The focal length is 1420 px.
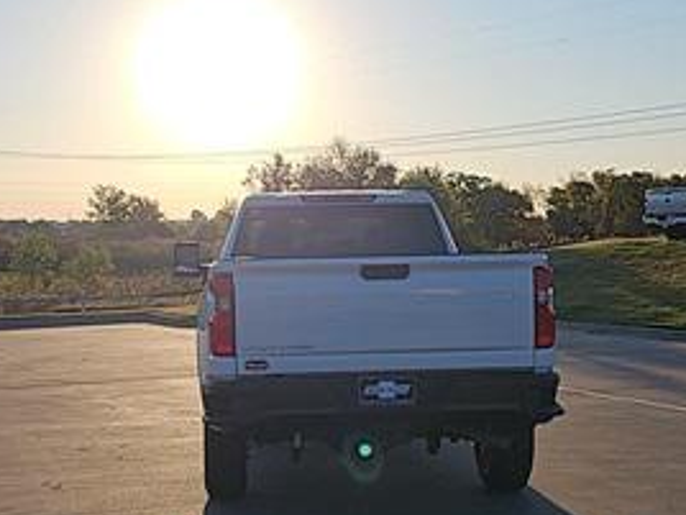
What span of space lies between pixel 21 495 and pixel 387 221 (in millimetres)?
3545

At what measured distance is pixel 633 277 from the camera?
99.4 feet

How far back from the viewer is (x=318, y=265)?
8280mm

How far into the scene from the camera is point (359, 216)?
11225 millimetres

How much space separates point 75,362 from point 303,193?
37.7ft

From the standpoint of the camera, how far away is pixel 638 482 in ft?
32.6

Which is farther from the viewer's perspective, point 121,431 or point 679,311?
point 679,311

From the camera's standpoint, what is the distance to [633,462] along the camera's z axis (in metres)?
10.9

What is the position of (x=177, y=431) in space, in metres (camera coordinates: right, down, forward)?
(-1.55, 1.63, 13.25)

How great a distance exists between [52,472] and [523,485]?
3.72 m

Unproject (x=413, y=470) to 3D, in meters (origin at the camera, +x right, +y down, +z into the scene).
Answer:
(0.53, 1.61, 10.70)

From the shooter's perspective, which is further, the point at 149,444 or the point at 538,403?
the point at 149,444

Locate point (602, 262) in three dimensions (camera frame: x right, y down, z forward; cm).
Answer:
(601, 12, 3282)

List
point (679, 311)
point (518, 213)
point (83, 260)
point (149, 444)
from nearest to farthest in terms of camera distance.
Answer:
point (149, 444) < point (679, 311) < point (83, 260) < point (518, 213)

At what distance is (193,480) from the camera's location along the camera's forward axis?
34.0 feet

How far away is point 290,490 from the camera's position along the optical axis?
9878mm

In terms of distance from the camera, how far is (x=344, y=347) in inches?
327

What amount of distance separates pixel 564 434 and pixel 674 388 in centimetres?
411

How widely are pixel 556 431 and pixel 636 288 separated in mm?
17120

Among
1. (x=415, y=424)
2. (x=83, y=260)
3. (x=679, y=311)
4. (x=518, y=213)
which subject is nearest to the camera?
(x=415, y=424)

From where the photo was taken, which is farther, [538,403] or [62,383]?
[62,383]

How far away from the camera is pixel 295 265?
27.0ft

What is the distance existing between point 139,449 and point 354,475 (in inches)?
96.0
